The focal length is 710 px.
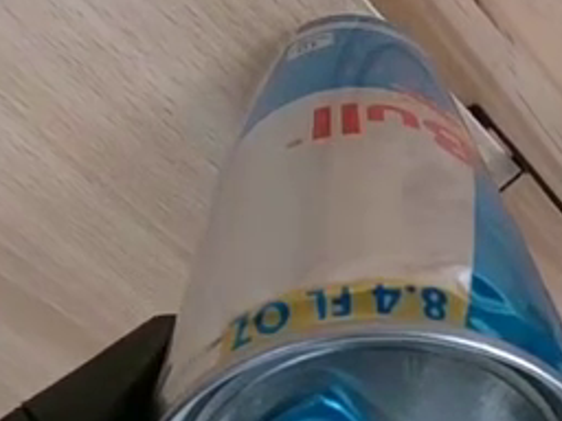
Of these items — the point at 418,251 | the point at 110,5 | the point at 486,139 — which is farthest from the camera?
the point at 486,139

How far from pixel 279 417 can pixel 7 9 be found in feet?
0.496

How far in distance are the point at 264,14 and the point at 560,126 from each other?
0.397 feet

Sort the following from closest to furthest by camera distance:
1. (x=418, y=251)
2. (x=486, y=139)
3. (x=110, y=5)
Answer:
1. (x=418, y=251)
2. (x=110, y=5)
3. (x=486, y=139)

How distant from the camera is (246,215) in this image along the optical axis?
94 millimetres

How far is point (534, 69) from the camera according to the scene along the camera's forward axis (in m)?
0.237

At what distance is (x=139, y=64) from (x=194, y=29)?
1.8cm

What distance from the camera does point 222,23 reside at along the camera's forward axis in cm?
18.6

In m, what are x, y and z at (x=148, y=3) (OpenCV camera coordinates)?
(-0.034, -0.053, 0.184)

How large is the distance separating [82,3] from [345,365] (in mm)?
144

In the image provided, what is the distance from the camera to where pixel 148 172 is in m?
0.203

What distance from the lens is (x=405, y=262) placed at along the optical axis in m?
0.074

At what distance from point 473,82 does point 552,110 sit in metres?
0.031

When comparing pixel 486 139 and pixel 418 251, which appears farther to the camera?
pixel 486 139

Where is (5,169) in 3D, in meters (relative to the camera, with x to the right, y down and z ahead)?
(-0.077, -0.011, 0.202)

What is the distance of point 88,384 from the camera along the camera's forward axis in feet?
0.264

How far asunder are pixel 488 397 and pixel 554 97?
193 millimetres

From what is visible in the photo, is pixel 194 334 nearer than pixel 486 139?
Yes

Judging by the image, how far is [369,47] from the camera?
0.448ft

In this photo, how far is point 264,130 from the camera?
0.382 feet

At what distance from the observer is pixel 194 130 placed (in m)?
0.198

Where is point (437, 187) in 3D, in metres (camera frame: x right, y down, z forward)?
(0.020, -0.003, 0.089)
